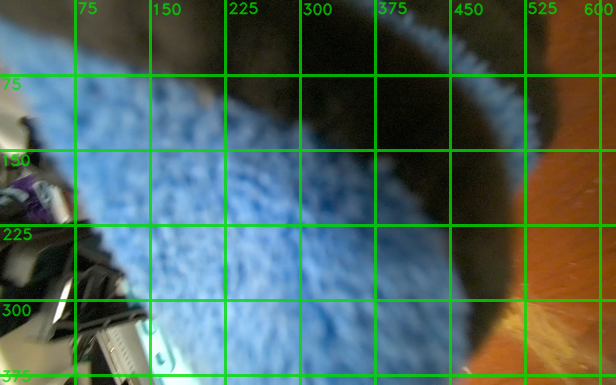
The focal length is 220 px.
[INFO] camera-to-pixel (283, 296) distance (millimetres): 56
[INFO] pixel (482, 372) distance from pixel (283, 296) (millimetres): 247
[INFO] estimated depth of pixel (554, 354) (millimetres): 169
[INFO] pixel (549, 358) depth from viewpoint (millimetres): 170
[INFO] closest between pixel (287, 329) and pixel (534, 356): pixel (287, 329)
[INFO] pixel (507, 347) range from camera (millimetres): 181
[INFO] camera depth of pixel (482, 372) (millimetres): 190
